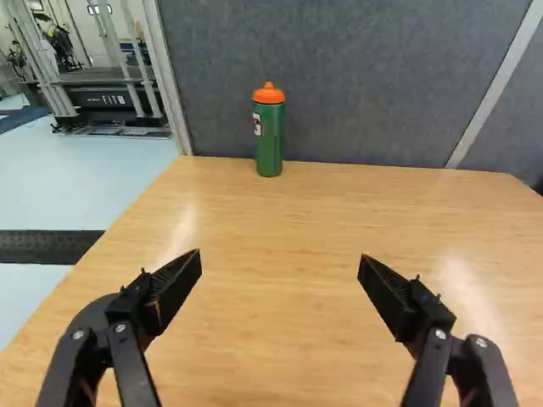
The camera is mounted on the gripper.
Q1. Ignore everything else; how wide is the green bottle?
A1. About 2.5 in, judging by the image.

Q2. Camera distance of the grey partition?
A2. Close to 20.6 in.

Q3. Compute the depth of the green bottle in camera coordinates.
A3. The green bottle sits about 19.4 in away.

